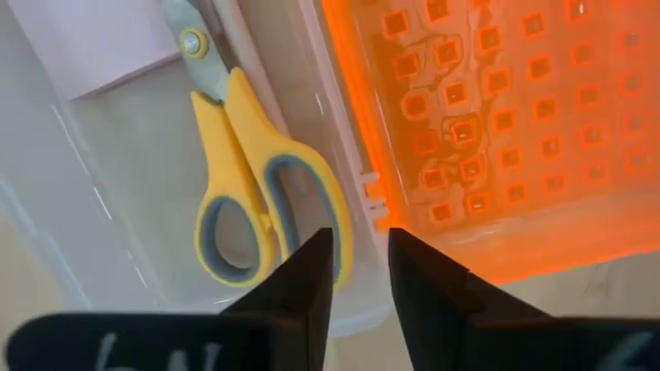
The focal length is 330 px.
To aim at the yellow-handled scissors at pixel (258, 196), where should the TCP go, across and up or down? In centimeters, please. Left by 4.1 centimetres / up by 0.1 centimetres
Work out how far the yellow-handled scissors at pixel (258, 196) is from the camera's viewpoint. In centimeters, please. 14.4 centimetres
